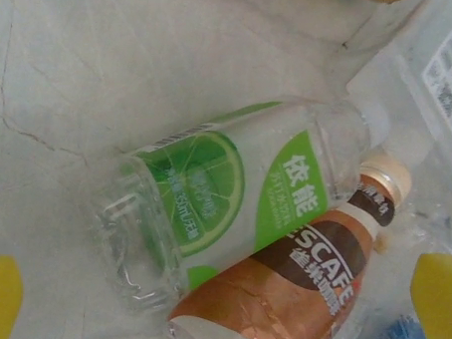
Is the brown bottle at pixel [272, 311] on the gripper's line, within 1 in?
A. Yes
B. No
B

Estimate how far from the lens the brown bottle at pixel [272, 311] is.
A. 26.2 in
B. 10.0 in
C. 16.2 in
D. 6.2 in
D

